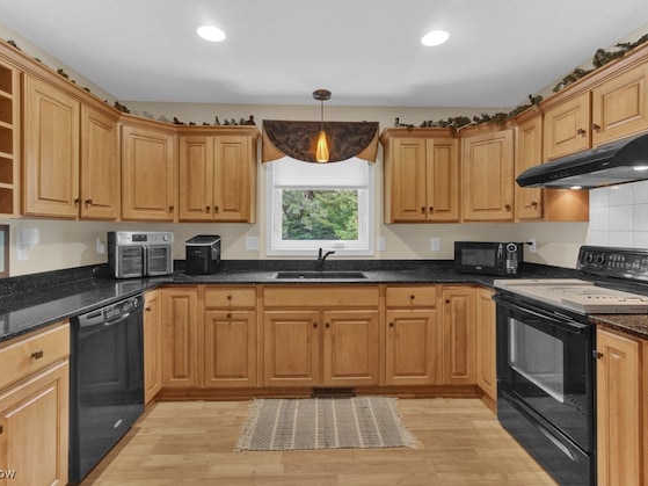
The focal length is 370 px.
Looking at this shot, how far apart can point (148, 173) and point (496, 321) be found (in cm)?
278

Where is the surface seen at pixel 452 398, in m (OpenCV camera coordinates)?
(0.99, 1.20, 2.84)

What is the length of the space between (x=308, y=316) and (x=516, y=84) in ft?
8.21

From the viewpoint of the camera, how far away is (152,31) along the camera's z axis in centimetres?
224

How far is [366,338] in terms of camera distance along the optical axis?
9.19 ft

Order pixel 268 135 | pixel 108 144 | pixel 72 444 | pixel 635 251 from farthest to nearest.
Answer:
pixel 268 135 > pixel 108 144 > pixel 635 251 > pixel 72 444

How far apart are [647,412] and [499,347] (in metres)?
1.06

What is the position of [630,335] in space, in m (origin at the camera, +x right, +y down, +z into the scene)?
(1.19, 0.36, 1.43)

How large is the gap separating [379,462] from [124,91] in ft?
11.1

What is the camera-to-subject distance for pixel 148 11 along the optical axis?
2036 millimetres

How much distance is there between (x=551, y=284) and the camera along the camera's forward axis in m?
2.33

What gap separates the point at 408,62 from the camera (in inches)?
103

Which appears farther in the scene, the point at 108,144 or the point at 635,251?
the point at 108,144

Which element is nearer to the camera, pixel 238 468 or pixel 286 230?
pixel 238 468

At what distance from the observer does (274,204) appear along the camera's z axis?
3.44 m

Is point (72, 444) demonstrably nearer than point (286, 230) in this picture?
Yes

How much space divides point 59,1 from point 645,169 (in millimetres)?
3210

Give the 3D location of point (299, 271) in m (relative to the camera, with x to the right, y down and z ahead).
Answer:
(-0.22, 0.26, 3.34)

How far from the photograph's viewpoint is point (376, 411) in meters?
2.62

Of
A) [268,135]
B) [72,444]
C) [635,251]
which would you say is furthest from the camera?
[268,135]

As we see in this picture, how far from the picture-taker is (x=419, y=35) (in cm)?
228

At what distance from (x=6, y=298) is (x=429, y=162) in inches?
120

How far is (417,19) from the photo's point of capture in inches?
83.5
